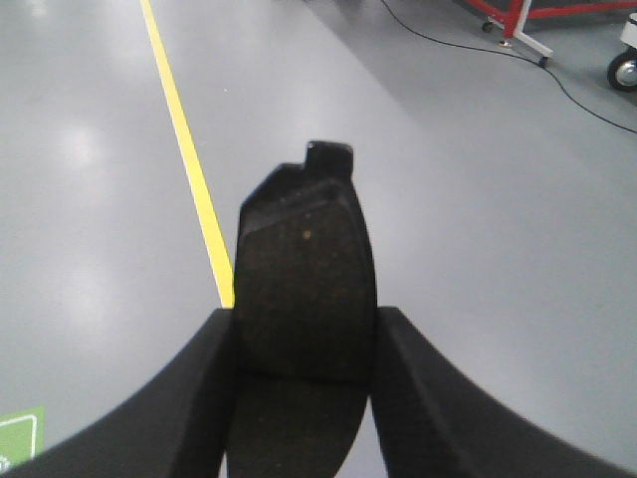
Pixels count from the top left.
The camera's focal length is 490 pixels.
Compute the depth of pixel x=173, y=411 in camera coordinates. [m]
around 0.08 metres
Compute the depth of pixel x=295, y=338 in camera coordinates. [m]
around 0.12 metres
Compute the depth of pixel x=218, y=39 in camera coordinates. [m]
around 2.81 metres
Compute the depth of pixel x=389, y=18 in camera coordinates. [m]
around 3.15 metres
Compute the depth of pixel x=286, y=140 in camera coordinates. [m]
around 2.01 metres
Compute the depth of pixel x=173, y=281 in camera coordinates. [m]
around 1.43 metres
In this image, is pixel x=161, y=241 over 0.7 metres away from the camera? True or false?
true
